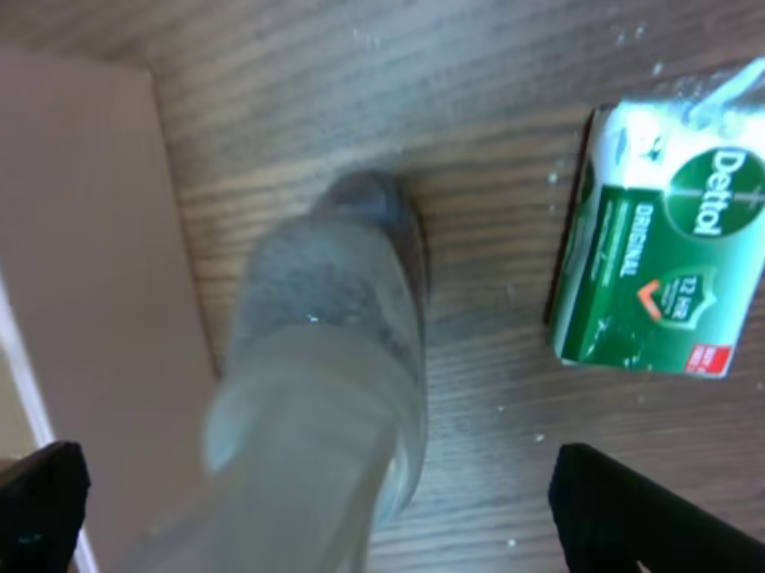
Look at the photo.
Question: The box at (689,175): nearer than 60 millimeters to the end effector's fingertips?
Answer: No

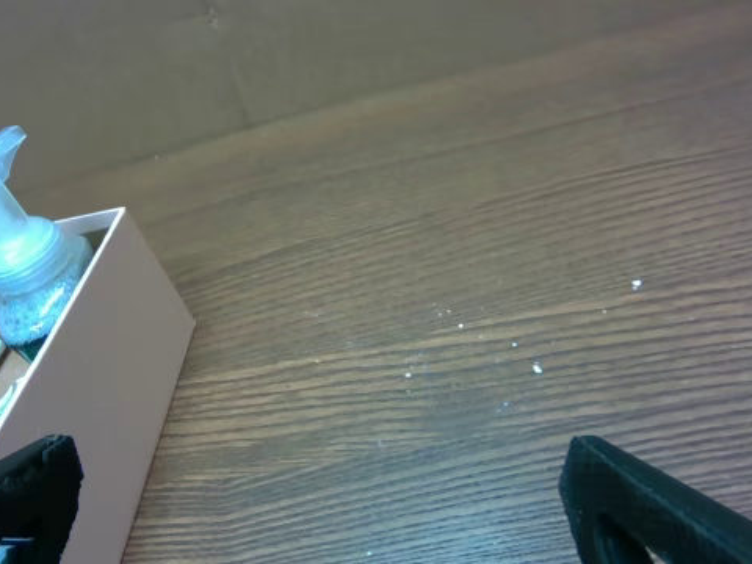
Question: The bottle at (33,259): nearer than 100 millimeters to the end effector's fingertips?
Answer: No

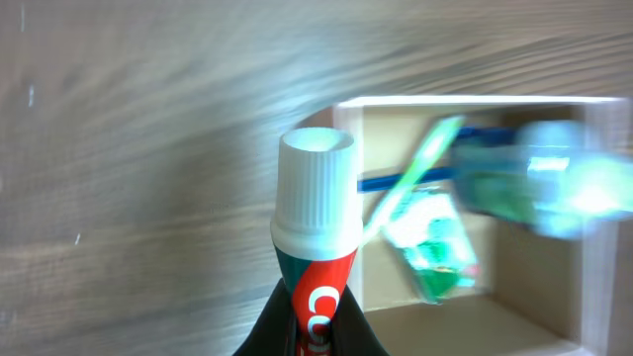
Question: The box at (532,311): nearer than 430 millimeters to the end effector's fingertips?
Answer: Yes

